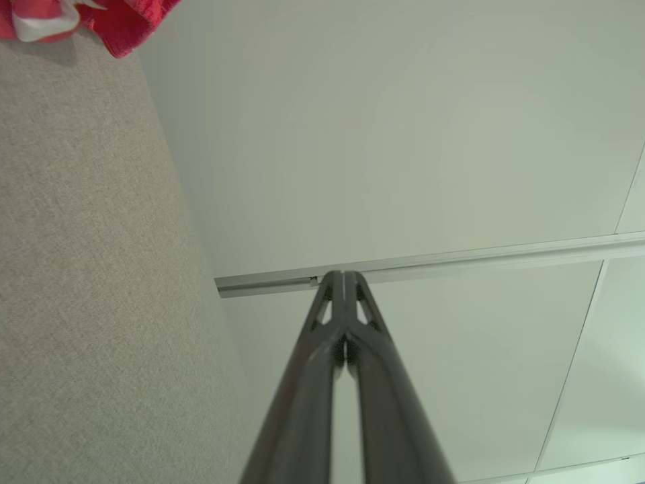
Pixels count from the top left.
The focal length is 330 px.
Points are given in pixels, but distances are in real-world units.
The spot at (428, 267) and the spot at (284, 100): distance? Round it. Reply in plain English.
The Euclidean distance from the spot at (428, 267) to the spot at (284, 100) measures 14 inches.

From the camera's viewpoint, is the spot at (198, 195) closer in than the spot at (254, 296)?
yes

I need the actual distance from the spot at (254, 296) to the spot at (381, 179), not the on-screen one. Round it. Reply in plain English.
Measured point to point, the spot at (254, 296) and the spot at (381, 179) are 12 inches apart.

Camera distance of the spot at (381, 179)? Round it. Reply in plain English.
The camera depth at the spot at (381, 179) is 19 inches.

depth of the spot at (284, 100)
Round it. Reply in plain English.
In this image, the depth of the spot at (284, 100) is roughly 18 inches.

